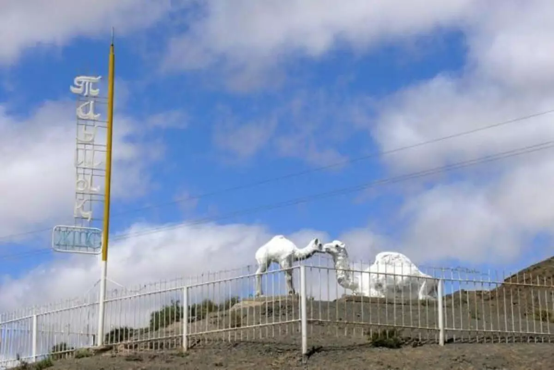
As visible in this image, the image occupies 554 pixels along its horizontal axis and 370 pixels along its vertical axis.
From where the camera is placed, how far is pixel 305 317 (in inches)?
683

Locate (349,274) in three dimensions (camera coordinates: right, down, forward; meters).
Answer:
(1.58, 1.97, 20.80)

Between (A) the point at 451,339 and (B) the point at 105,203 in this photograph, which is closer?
(A) the point at 451,339

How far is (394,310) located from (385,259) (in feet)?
15.5

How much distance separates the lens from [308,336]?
1792cm

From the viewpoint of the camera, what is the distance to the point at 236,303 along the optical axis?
787 inches

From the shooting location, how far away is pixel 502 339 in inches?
790

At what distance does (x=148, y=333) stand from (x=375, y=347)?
5.19 metres

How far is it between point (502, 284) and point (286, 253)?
5.36m

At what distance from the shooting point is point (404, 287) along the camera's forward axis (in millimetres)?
21469

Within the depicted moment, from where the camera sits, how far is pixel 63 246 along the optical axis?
2347 cm

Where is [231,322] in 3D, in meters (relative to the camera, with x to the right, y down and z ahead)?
(-0.92, 2.80, 19.39)

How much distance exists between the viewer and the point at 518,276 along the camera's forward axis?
116 feet

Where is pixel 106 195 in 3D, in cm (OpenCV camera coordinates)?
(-419, 27, 2334)

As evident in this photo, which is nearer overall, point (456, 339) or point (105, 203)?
point (456, 339)

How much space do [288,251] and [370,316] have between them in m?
5.01

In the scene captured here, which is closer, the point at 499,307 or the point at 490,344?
the point at 490,344

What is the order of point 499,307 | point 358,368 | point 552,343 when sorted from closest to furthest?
1. point 358,368
2. point 552,343
3. point 499,307

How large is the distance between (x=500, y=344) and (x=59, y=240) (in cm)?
1084

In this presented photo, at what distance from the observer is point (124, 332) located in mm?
21078

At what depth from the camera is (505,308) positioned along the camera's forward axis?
20969 mm

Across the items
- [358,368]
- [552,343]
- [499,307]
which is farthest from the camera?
[499,307]

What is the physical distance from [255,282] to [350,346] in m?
2.50
